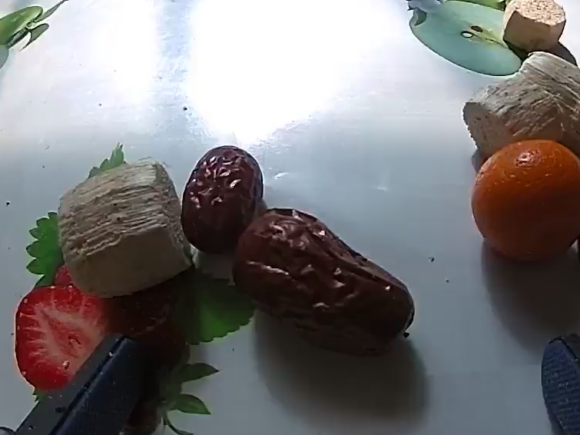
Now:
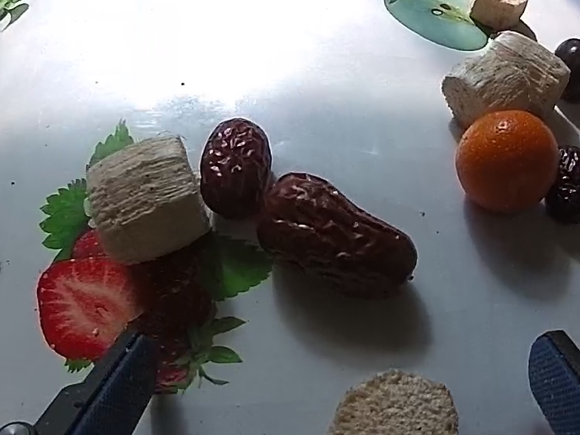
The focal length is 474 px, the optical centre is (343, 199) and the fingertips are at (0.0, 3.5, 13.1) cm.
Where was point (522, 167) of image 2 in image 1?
[545, 206]
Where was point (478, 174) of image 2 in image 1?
[495, 213]
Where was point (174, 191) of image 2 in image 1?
[141, 223]
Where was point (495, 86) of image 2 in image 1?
[521, 112]
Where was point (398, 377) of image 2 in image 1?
out of view
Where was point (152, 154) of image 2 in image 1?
[123, 182]
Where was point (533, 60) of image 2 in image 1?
[567, 83]
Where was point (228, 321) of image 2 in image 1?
[200, 368]
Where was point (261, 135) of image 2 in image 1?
[251, 165]
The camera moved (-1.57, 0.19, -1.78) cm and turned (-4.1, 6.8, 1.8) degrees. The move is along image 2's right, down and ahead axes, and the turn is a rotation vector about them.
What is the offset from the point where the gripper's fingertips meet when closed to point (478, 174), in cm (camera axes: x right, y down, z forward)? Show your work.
In image 1: (495, 213)
Lens distortion: small
Without the rotation = (495, 213) rotated by (4.1, -6.8, -1.8) degrees = (435, 175)
Disparity in x = 435 - 478 = -43 px
Pixels from centre = 435 - 343 = 92 px
Depth = (focal length * move right - pixels from centre * move ahead) / disparity = (474 * (-1.57) - 92 * (-1.78)) / (-43) = (-744.18 - (-163.76)) / (-43) = -580.42 / (-43) = 13.5 cm
Right of the camera: about 4.0 cm
Down from the camera: about -0.7 cm
Offset = (right, down, depth) - fingertips = (4.0, -0.7, 13.5) - (0.0, 3.5, 13.1) = (4.0, -4.2, 0.4) cm
Would closing now pinch that exact spot? no
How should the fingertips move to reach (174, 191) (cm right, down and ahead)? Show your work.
In image 1: (141, 223)
Lens distortion: significant, but it mostly cancels in the depth
Without the rotation = (141, 223) rotated by (4.1, -6.8, -1.8) degrees = (71, 197)
Disparity in x = 71 - 174 = -103 px
Pixels from centre = 71 - 343 = -272 px
Depth = (focal length * move right - pixels from centre * move ahead) / disparity = (474 * (-1.57) - (-272) * (-1.78)) / (-103) = (-744.18 - 484.16) / (-103) = -1228.34 / (-103) = 11.9 cm
Right of the camera: about -4.5 cm
Down from the camera: about -0.2 cm
Offset = (right, down, depth) - fingertips = (-4.5, -0.2, 11.9) - (0.0, 3.5, 13.1) = (-4.5, -3.7, -1.2) cm
Would closing now pinch that exact spot? no
